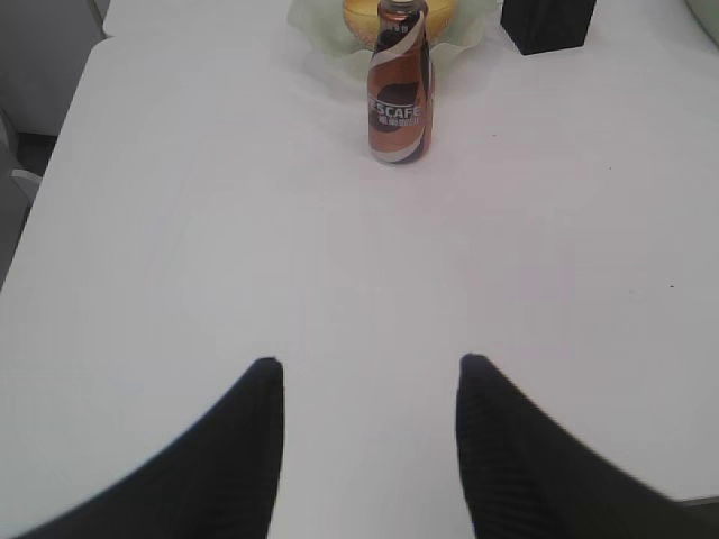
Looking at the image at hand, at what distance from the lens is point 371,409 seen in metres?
0.368

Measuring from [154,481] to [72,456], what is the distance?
341mm

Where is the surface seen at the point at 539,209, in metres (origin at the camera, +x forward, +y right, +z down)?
(0.469, 0.152, -0.035)

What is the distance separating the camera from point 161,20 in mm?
685

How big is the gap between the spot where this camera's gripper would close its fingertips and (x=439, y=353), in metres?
0.279

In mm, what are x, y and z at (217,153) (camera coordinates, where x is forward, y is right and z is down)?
(532, -137, -93)

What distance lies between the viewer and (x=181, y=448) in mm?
83

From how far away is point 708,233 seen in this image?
445mm

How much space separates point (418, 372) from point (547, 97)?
333mm

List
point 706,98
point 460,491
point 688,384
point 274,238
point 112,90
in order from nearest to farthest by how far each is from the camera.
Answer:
point 460,491
point 688,384
point 274,238
point 706,98
point 112,90

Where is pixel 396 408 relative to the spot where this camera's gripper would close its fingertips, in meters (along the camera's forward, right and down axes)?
(0.247, 0.022, 0.073)

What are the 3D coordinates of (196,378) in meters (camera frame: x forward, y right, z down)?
(0.388, -0.114, 0.090)

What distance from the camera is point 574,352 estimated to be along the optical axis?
38.7 centimetres

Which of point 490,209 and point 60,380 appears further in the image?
point 490,209

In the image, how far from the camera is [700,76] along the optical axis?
0.568 m

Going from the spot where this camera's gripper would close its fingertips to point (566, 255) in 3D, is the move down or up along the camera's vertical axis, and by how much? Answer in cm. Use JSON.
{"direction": "up", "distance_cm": 2.8}

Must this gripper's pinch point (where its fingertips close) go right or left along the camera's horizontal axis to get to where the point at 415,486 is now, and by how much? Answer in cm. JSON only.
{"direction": "right", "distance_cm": 3.1}

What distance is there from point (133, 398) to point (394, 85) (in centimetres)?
30.6

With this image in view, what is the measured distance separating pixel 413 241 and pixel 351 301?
76 millimetres

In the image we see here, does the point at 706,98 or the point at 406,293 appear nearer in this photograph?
the point at 406,293

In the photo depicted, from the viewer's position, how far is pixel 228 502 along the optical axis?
78 millimetres

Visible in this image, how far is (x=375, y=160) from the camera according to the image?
516 millimetres

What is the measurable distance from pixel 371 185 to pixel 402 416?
0.213 metres

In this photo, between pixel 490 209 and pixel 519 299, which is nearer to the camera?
pixel 519 299

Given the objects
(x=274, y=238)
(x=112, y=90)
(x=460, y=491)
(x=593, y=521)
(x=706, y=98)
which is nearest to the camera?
(x=593, y=521)

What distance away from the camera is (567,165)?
19.64 inches

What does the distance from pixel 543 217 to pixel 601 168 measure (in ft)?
0.268
